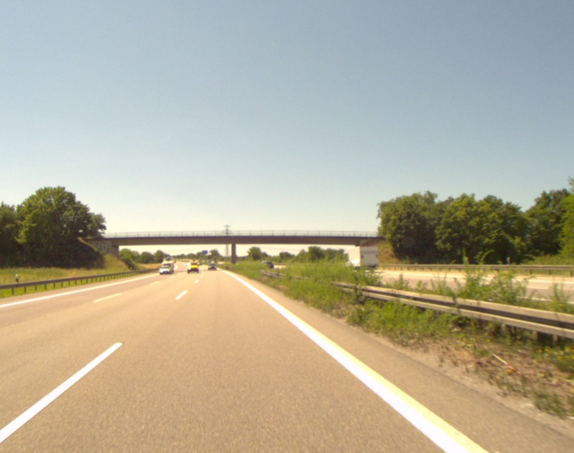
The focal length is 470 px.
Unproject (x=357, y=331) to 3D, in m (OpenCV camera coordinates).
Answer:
(1.51, 2.42, 10.84)

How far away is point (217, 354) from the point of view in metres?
8.24

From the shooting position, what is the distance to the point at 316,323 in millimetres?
12156

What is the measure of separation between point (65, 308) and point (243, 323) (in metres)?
9.61

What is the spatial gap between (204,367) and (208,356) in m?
0.87

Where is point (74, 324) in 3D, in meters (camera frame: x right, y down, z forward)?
(-6.34, 2.87, 13.04)

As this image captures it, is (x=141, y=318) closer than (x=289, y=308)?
Yes

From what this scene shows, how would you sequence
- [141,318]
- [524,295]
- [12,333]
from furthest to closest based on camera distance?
1. [141,318]
2. [12,333]
3. [524,295]

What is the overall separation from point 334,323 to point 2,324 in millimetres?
9979

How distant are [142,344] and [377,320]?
557 centimetres

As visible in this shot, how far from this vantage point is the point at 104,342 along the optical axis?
9.75 meters

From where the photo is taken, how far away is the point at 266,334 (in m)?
10.5

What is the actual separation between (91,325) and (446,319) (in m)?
9.34

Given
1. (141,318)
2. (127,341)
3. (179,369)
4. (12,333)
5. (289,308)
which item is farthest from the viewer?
(289,308)

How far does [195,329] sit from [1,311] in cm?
1094

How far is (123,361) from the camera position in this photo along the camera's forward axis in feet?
25.2

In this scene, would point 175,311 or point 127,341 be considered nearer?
point 127,341

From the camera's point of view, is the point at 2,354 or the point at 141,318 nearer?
the point at 2,354

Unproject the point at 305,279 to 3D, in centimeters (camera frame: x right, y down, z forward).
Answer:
(70, 272, 2386)

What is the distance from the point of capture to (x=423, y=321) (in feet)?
32.8

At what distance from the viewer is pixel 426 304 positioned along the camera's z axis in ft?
33.8

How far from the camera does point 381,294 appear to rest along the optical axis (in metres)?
13.1

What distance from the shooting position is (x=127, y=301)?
20791 mm
